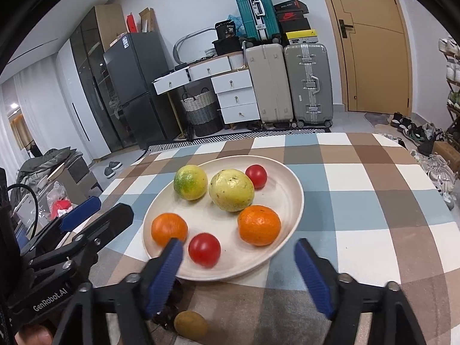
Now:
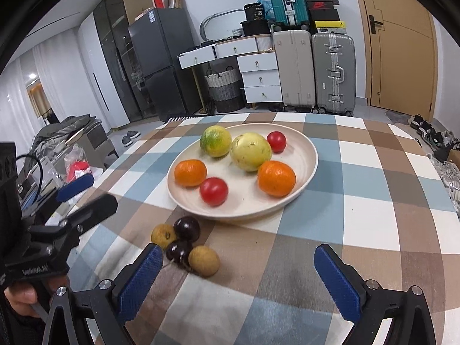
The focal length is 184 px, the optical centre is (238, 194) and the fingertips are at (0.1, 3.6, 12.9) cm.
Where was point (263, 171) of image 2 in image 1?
[243, 221]
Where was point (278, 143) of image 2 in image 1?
[258, 179]
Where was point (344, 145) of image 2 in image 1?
[329, 168]
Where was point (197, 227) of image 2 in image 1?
[179, 287]
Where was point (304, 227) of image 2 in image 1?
[295, 277]
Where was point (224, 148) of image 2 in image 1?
[200, 191]
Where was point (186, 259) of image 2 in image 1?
[172, 326]
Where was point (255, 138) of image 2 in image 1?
[233, 174]
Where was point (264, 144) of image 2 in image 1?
[244, 179]
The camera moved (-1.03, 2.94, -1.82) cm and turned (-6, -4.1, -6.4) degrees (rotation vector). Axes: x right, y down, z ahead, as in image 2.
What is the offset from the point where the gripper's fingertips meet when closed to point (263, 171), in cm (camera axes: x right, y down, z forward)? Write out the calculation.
Match in image 1: (243, 221)
Lens distortion: small
Without the rotation = (243, 221) rotated by (6, 4.1, 6.4) degrees = (254, 203)
Shift in y = 203 - 171 = 32 px
Pixels from centre = 203 - 194 = 9 px
Depth = (focal length * move down - pixels from centre * move ahead) / shift = (184 * 2.94 - 9 * (-1.82)) / 32 = (540.96 - (-16.38)) / 32 = 557.34 / 32 = 17.4 cm
Right of the camera = (x - centre x) * depth / focal length = (263 - 238) * 17.4 / 184 = 2.4 cm
Down from the camera = (y - centre y) * depth / focal length = (171 - 194) * 17.4 / 184 = -2.2 cm
Offset = (right, down, depth) - fingertips = (2.4, -2.2, 17.4) - (0.1, 3.6, 12.9) = (2.3, -5.8, 4.5) cm
Would closing now pinch that exact spot? no
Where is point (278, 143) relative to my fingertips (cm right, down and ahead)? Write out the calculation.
Match in image 1: (258, 179)
Lens distortion: too large to triangulate
Depth ≈ 22.9 cm
Right of the camera ≈ 5.1 cm
Down from the camera ≈ -6.6 cm
Offset = (right, down, depth) - fingertips = (5.1, -6.6, 22.9) - (0.1, 3.6, 12.9) = (5.0, -10.2, 10.0) cm
Would closing now pinch that exact spot? no
